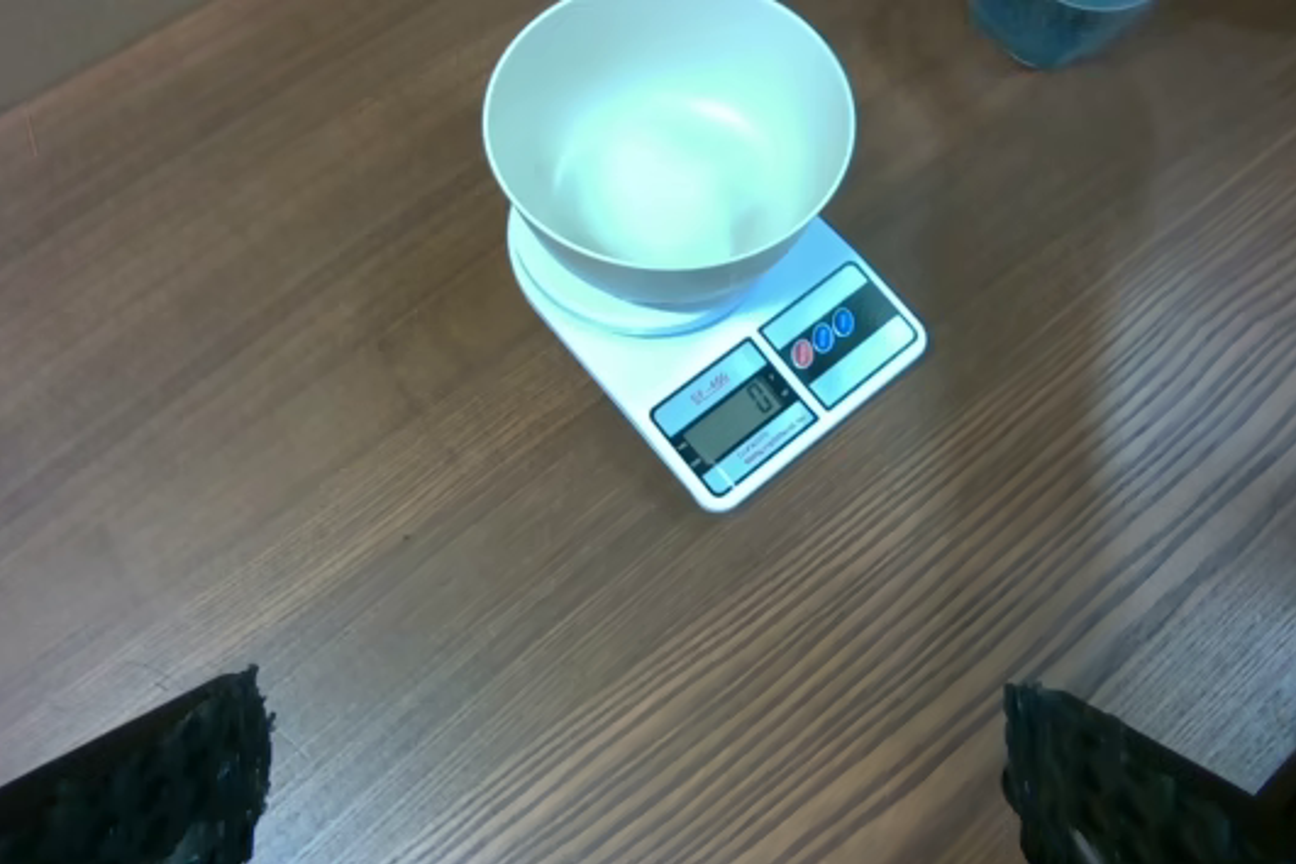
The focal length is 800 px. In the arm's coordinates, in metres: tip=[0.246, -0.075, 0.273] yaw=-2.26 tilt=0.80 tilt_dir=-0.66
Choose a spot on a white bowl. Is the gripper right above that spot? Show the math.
White bowl: at (669, 123)
Where the gripper would land: (669, 721)
Offset right in the image ≈ 0.000 m
Offset up in the image ≈ 0.302 m
Image right, in the arm's axes = (cos(yaw), sin(yaw)) = (cos(-2.26), sin(-2.26)) = (-0.636, -0.772)
Image up, in the arm's axes = (-sin(yaw), cos(yaw)) = (0.772, -0.636)
Move = offset right × image right + offset up × image up = 0.000 × (-0.636, -0.772) + 0.302 × (0.772, -0.636) = (0.233, -0.192) m
Goal = tip + move = (0.246, -0.075) + (0.233, -0.192) = (0.479, -0.267) m
Length of the move = √(0.233² + (-0.192)²) = 0.302 m
Lined up (within 0.02 m)? 0.302 ≥ 0.02, so no
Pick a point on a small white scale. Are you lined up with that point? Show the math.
Small white scale: at (735, 379)
Where the gripper would land: (669, 721)
Offset right in the image ≈ 0.033 m
Offset up in the image ≈ 0.162 m
Image right, in the arm's axes = (cos(yaw), sin(yaw)) = (cos(-2.26), sin(-2.26)) = (-0.636, -0.772)
Image up, in the arm's axes = (-sin(yaw), cos(yaw)) = (0.772, -0.636)
Move = offset right × image right + offset up × image up = 0.033 × (-0.636, -0.772) + 0.162 × (0.772, -0.636) = (0.104, -0.129) m
Goal = tip + move = (0.246, -0.075) + (0.104, -0.129) = (0.350, -0.204) m
Length of the move = √(0.104² + (-0.129)²) = 0.166 m
Lined up (within 0.02 m)? 0.166 ≥ 0.02, so no
